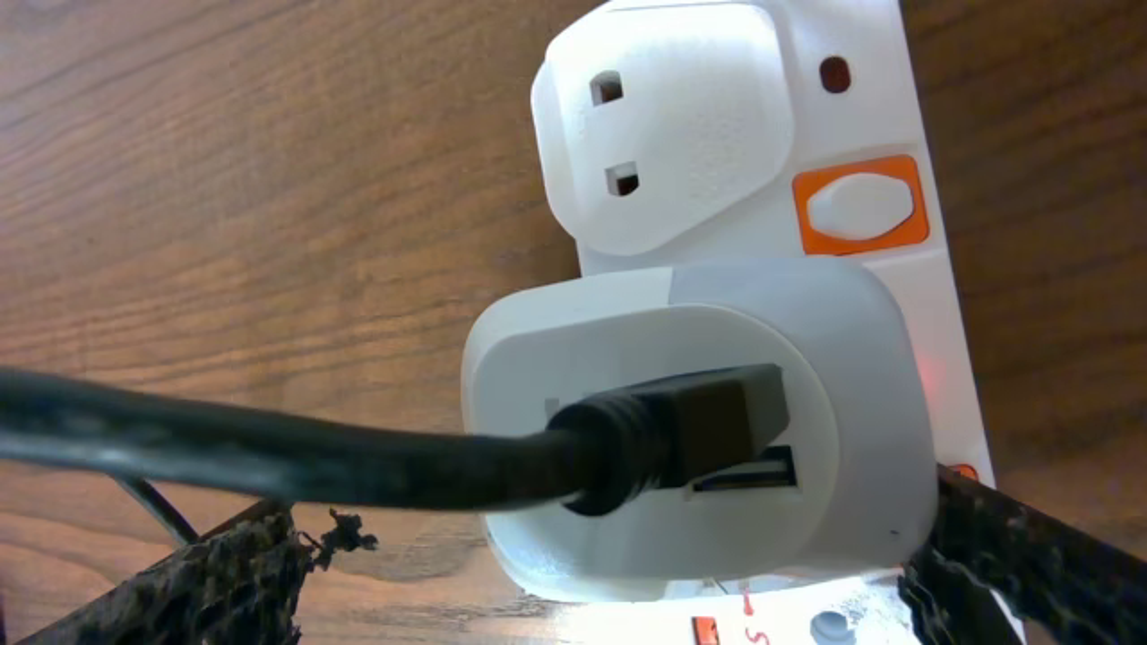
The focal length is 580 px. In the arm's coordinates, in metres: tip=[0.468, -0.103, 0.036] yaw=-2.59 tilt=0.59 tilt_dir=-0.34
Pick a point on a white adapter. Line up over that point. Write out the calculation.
White adapter: pixel (583, 337)
Where the gripper would land: (566, 533)
Error right in the picture: about 0.006 m
Error up in the picture: about 0.031 m
Picture right, in the arm's axes = (cos(yaw), sin(yaw)) = (cos(-2.59), sin(-2.59)) = (-0.852, -0.524)
Picture up, in the arm's axes = (-sin(yaw), cos(yaw)) = (0.524, -0.852)
Move = error right * picture right + error up * picture up = 0.006 * (-0.852, -0.524) + 0.031 * (0.524, -0.852) = (0.011, -0.030) m
New position = tip + move = (0.468, -0.103) + (0.011, -0.030) = (0.479, -0.133) m
Length of the move = sqrt(0.011^2 + (-0.030)^2) = 0.032 m
Lined up already (within 0.02 m)? 0.032 >= 0.02, so no
